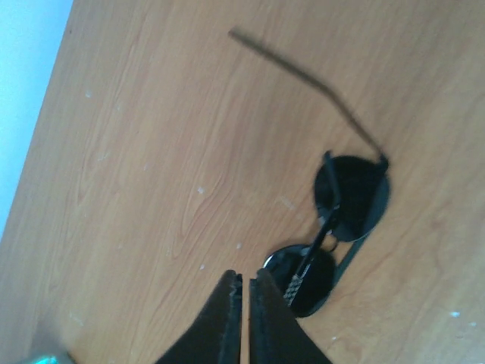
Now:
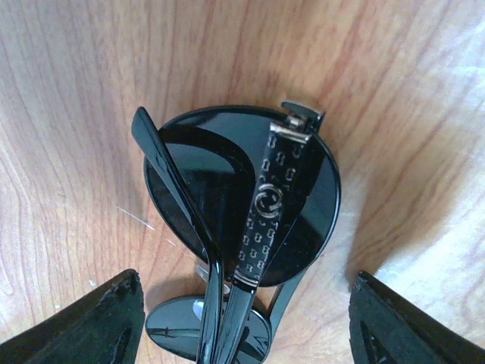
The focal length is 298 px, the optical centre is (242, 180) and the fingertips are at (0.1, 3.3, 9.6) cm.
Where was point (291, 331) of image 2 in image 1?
[347, 281]
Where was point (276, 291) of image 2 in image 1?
[348, 250]
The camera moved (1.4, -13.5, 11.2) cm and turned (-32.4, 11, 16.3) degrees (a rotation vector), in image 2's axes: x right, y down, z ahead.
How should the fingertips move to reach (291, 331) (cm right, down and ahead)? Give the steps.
Same point in image 1: (347, 281)
Lens distortion: small
Without the rotation = (347, 281) rotated by (32.4, -11, -16.3) degrees = (284, 84)
Disparity in y = 84 - 331 = -247 px
Pixels from centre = 84 - 180 = -96 px
Depth = (focal length × move down - pixels from centre × move ahead) / disparity = (298 × (-13.5) - (-96) × 11.2) / (-247) = (-4023 - (-1075.2)) / (-247) = -2947.8 / (-247) = 11.9 cm
Right of the camera = (x - centre x) × depth / focal length = (291 - 242) × 11.9 / 298 = 2.0 cm
Down from the camera = (y - centre y) × depth / focal length = (331 - 180) × 11.9 / 298 = 6.0 cm
Offset = (right, down, depth) - fingertips = (2.0, 6.0, 11.9) - (0.1, 3.3, 9.6) = (1.9, 2.7, 2.3) cm
Is that point where the fingertips would close? no
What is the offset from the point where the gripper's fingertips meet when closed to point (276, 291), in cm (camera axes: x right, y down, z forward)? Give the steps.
Same point in image 1: (348, 250)
Lens distortion: small
Without the rotation = (348, 250) rotated by (32.4, -11, -16.3) degrees = (281, 53)
Disparity in y = 53 - 291 = -238 px
Pixels from centre = 53 - 180 = -127 px
Depth = (focal length × move down - pixels from centre × move ahead) / disparity = (298 × (-13.5) - (-127) × 11.2) / (-238) = (-4023 - (-1422.4)) / (-238) = -2600.6 / (-238) = 10.9 cm
Right of the camera = (x - centre x) × depth / focal length = (276 - 242) × 10.9 / 298 = 1.2 cm
Down from the camera = (y - centre y) × depth / focal length = (291 - 180) × 10.9 / 298 = 4.1 cm
Offset = (right, down, depth) - fingertips = (1.2, 4.1, 10.9) - (0.1, 3.3, 9.6) = (1.1, 0.8, 1.3) cm
Is that point where the fingertips would close? maybe
